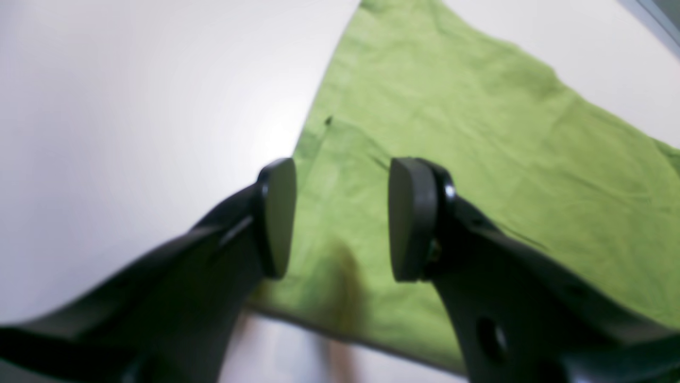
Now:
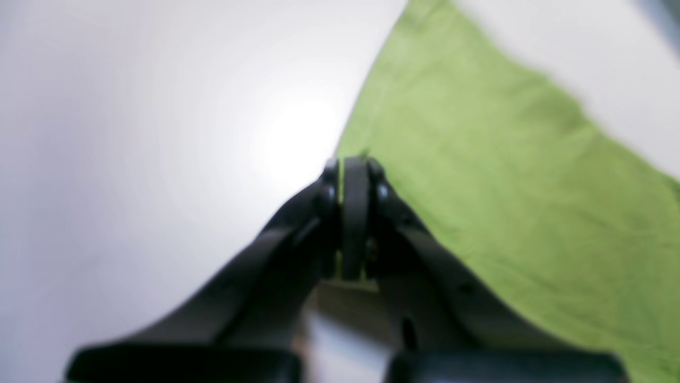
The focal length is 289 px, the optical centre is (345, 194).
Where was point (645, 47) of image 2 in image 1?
[625, 28]
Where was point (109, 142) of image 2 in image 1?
[84, 145]
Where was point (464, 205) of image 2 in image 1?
hidden
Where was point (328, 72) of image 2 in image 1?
[302, 67]
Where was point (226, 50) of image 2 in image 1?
[199, 51]
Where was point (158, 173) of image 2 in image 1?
[132, 173]
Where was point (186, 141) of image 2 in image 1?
[161, 141]
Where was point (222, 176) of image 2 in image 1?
[198, 172]
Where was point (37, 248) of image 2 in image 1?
[13, 251]
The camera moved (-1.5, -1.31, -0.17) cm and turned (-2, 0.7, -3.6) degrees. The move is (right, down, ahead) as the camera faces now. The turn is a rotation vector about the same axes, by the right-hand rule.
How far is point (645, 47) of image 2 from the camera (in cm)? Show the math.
In image 1: (625, 28)
Lens distortion: too large to triangulate
Depth by eye ≈ 33.8 cm
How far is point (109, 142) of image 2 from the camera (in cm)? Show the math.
In image 1: (84, 145)
Lens distortion: small
Without the rotation = (84, 145) rotated by (2, -0.7, 3.6) degrees = (79, 117)
Shift in x = 79 - 109 = -30 px
Pixels from centre = 79 - 345 = -266 px
Depth = (focal length × move right - pixels from centre × move ahead) / shift = (289 × (-1.5) - (-266) × (-0.17)) / (-30) = (-433.5 - 45.22) / (-30) = -478.72 / (-30) = 16.0 cm
